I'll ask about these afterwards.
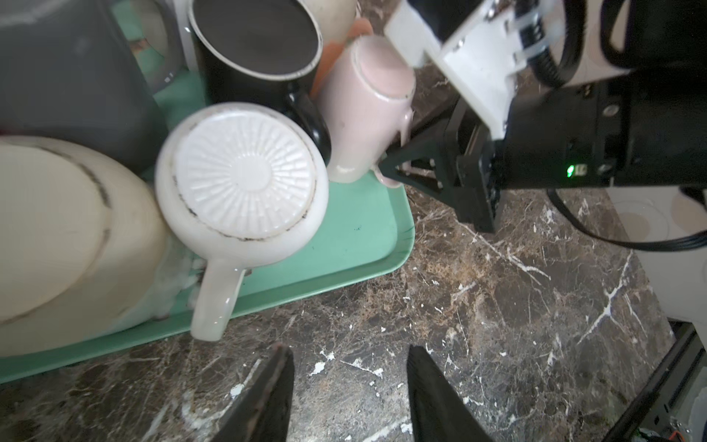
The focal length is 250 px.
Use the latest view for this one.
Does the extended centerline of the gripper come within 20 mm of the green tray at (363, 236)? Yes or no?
No.
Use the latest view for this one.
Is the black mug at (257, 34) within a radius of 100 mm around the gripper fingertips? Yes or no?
No.
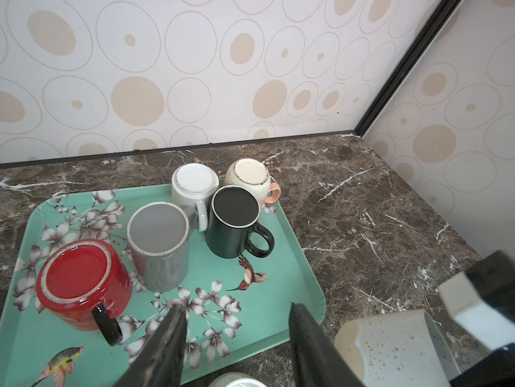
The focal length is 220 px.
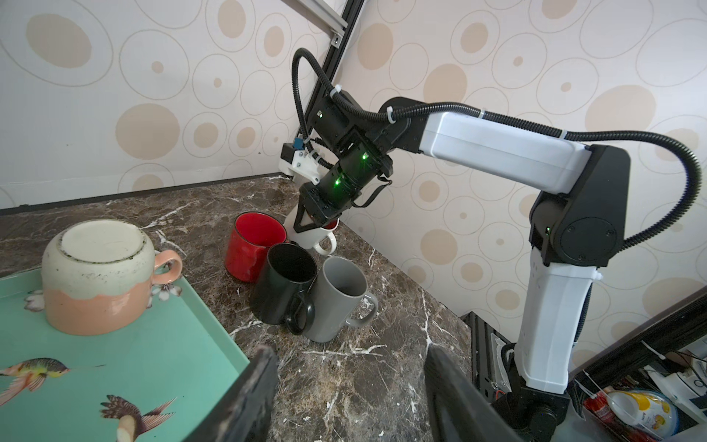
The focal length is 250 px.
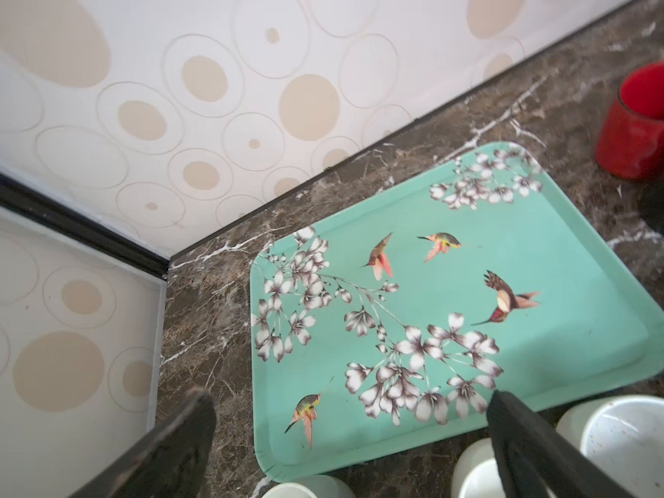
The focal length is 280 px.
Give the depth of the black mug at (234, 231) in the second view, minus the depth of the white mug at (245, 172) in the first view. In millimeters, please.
188 mm.
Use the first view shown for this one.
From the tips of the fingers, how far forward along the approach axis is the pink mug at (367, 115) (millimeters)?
Roughly 134 mm.
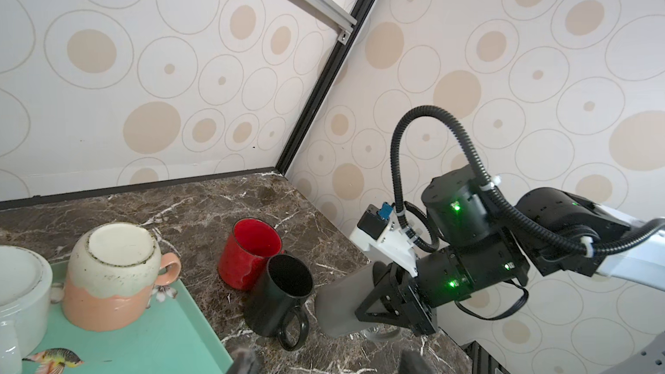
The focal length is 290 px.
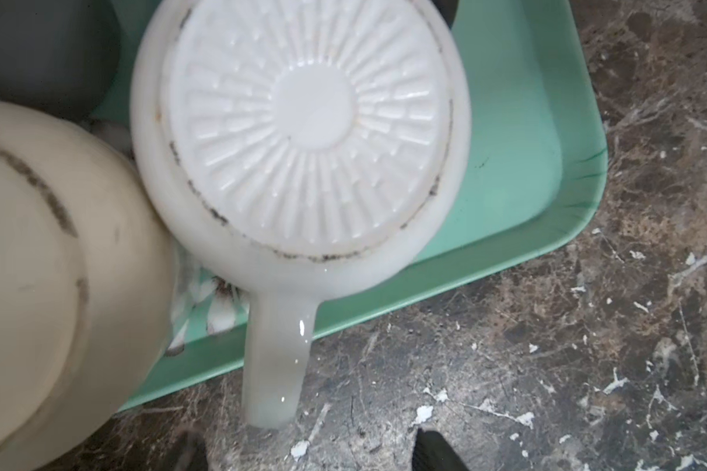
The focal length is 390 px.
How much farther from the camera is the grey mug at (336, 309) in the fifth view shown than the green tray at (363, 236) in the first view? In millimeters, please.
164 mm.
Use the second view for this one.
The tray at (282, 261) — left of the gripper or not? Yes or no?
No.
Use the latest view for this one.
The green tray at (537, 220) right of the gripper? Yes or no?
Yes.
